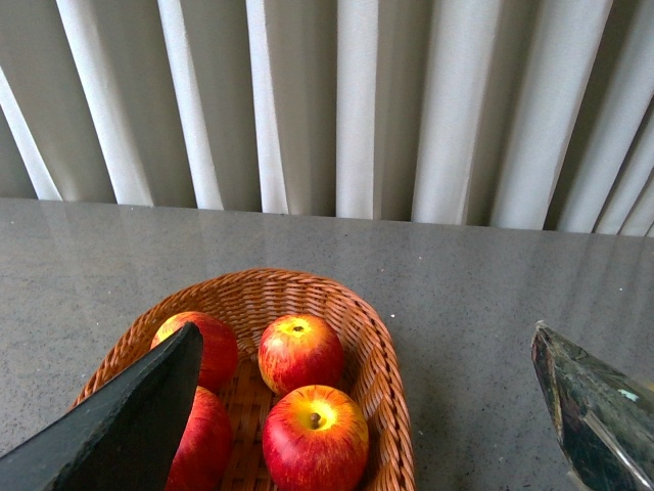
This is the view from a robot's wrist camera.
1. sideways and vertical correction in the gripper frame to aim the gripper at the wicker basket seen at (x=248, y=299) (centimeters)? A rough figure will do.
9 to the left, then 19 down
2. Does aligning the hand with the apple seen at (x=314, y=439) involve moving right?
No
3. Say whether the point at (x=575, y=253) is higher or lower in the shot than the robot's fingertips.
Higher
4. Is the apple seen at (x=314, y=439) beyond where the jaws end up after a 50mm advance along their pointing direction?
Yes
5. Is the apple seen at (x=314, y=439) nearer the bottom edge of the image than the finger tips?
Yes
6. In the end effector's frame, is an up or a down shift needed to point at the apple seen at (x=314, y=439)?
down
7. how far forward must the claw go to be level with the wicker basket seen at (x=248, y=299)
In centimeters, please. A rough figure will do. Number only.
27
